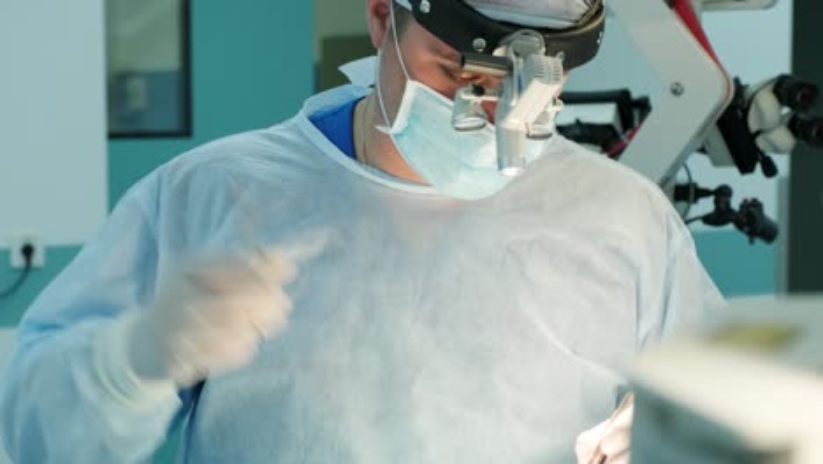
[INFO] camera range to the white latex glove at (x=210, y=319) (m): 1.468
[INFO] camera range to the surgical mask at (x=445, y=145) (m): 1.848
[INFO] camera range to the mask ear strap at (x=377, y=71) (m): 1.869
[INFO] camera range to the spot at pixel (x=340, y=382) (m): 1.790
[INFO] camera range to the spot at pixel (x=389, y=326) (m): 1.813
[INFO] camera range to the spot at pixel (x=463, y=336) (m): 1.816
